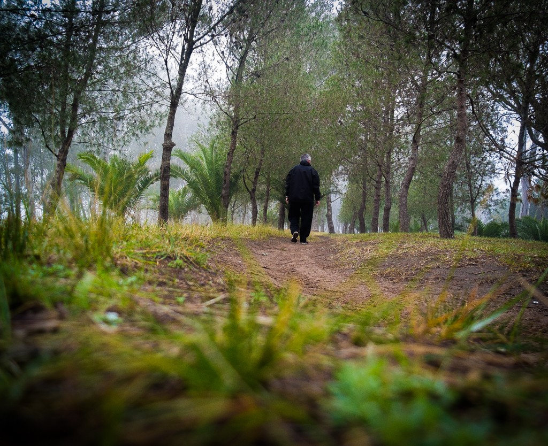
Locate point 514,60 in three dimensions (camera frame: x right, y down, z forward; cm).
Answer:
(668, -452, 786)

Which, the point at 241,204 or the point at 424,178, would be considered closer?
the point at 424,178

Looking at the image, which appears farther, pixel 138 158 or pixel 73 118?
pixel 138 158

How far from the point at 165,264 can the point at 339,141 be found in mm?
10565

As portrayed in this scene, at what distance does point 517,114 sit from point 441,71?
7115mm

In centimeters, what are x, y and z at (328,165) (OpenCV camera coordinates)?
(277, -291, 1425)

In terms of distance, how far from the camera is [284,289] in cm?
229

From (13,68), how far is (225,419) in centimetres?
598

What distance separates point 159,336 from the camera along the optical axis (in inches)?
31.5

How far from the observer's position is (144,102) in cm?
786

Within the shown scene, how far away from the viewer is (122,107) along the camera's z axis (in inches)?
306

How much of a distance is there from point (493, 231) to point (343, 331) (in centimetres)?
1736

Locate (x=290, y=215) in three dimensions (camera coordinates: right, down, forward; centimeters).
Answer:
(51, -22, 856)

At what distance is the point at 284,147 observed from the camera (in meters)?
11.6

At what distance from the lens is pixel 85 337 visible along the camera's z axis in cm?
74

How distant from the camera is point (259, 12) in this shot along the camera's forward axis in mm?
7418

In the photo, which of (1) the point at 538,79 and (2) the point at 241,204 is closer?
(1) the point at 538,79

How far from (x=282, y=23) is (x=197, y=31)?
3281 millimetres

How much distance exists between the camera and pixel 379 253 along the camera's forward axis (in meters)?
5.07

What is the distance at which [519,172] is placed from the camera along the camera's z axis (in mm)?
8844

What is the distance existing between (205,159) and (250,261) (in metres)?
10.4

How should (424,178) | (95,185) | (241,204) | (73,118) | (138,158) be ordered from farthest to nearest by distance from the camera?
(241,204) → (424,178) → (138,158) → (73,118) → (95,185)

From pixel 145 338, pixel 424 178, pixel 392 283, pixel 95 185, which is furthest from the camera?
pixel 424 178
